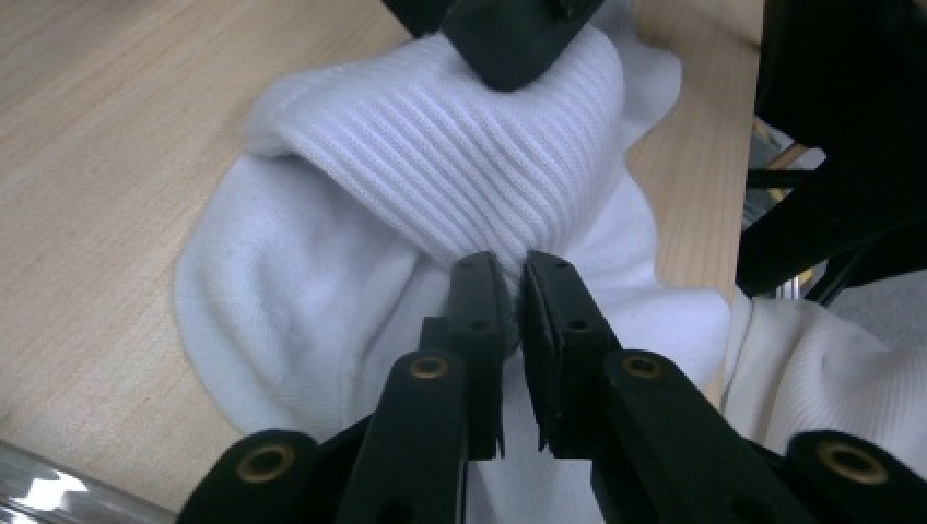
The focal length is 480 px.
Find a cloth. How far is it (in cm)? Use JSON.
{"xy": [407, 169], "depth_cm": 9.0}
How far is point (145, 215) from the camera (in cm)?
10.5
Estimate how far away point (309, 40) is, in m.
0.14
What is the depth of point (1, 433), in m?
0.08
